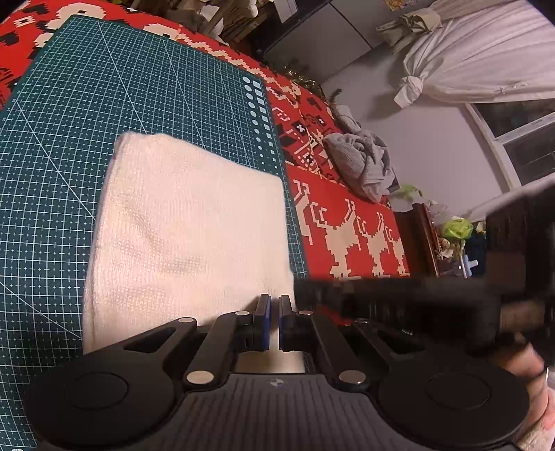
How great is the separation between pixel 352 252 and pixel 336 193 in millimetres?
86

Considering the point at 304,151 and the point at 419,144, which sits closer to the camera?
the point at 304,151

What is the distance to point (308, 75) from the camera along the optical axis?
148.5 cm

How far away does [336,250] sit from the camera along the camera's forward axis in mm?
308

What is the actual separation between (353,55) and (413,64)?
17.78 inches

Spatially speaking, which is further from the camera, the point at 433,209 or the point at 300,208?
the point at 433,209

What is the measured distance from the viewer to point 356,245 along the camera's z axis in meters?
0.35

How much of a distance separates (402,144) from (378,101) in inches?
13.57

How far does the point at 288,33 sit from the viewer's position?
115.8 centimetres

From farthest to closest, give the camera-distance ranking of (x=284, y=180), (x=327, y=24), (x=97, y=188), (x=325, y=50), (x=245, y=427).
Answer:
1. (x=325, y=50)
2. (x=327, y=24)
3. (x=284, y=180)
4. (x=97, y=188)
5. (x=245, y=427)

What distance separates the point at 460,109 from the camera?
0.97 metres

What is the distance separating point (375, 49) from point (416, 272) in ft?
4.94

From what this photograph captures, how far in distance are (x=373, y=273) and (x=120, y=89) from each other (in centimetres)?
38.1

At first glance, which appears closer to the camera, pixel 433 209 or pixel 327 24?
pixel 433 209

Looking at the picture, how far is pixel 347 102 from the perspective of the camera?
1.52 m

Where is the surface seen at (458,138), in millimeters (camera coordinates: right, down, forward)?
(924, -529, 1000)

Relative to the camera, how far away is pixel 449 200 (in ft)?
3.41

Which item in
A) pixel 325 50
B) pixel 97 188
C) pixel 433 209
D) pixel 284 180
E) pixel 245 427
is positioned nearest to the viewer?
pixel 245 427

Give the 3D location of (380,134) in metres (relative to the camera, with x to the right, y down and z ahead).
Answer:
(0.612, -0.644, 1.352)

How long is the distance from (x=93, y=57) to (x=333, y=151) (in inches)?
13.45

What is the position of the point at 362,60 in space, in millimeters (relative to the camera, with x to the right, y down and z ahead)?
(592, -1258, 1392)

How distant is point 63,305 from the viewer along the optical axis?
4.07 inches

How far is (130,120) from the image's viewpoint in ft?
0.54
